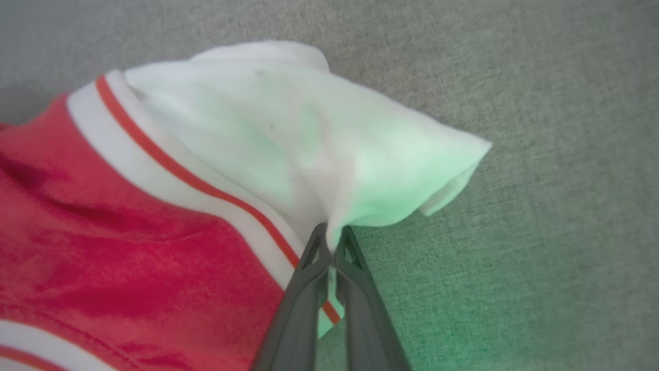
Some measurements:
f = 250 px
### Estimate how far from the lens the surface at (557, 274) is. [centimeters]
That's 8.7 cm.

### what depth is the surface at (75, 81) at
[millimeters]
The depth is 127 mm.

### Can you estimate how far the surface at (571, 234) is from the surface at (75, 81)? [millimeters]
It comes to 234 mm.

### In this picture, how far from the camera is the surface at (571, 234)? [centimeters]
I'd say 8.7 cm.

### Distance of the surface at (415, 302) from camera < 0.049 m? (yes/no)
no

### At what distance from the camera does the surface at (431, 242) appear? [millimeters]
94 mm or so.

